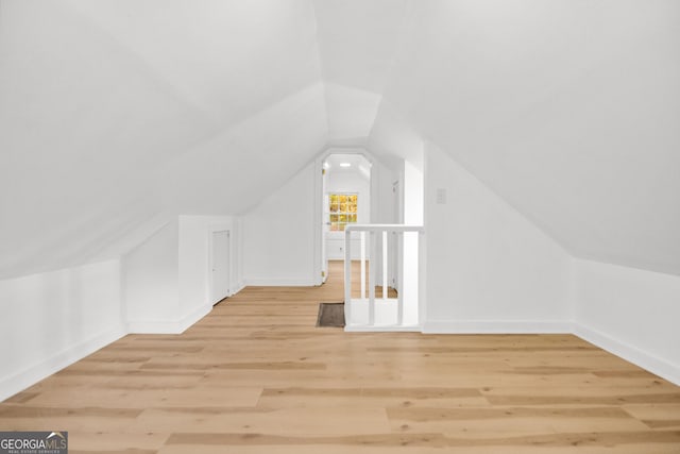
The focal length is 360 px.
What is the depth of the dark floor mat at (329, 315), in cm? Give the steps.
Edges: (317, 315), (344, 315)
Physical size: about 29.0 cm
Size in pixels = 344 - 317 = 27 px
Depth = focal length * physical size / size in pixels = 360 * 29.0 / 27 = 386.7 cm
